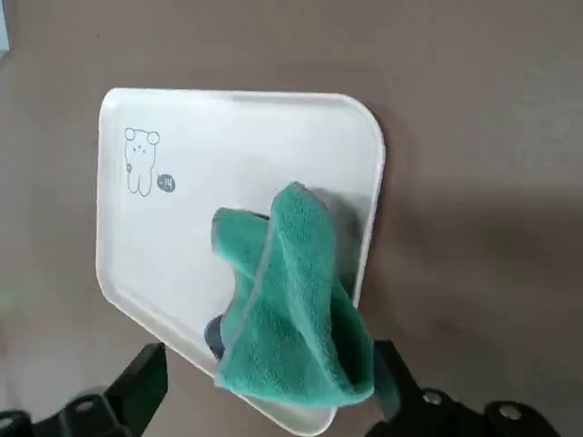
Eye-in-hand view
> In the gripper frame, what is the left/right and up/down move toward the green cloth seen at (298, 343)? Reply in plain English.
You'd go 11 millimeters right and 14 millimeters down.
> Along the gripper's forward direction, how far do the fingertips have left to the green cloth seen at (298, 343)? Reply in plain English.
Approx. 29 millimeters.
